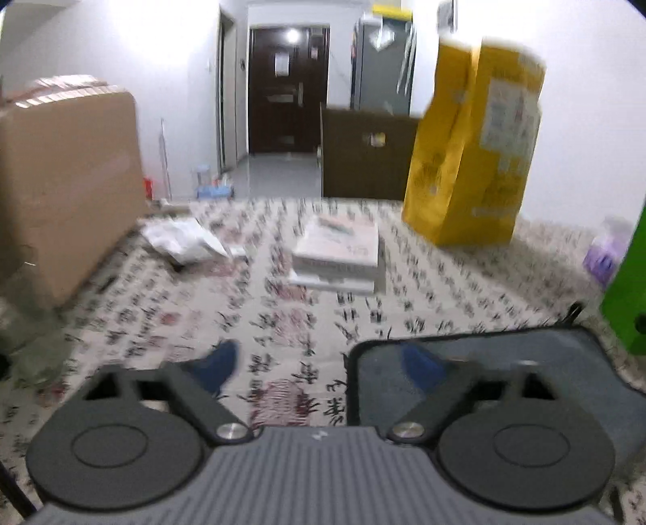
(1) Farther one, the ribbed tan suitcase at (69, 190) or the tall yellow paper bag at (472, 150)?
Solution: the tall yellow paper bag
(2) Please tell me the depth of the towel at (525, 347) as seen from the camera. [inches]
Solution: 8.9in
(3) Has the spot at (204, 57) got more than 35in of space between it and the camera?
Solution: yes
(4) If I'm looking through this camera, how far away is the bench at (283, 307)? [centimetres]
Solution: 29.1cm
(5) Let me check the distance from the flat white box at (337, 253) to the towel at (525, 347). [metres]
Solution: 0.226m
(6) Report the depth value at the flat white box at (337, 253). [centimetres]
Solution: 34.2cm
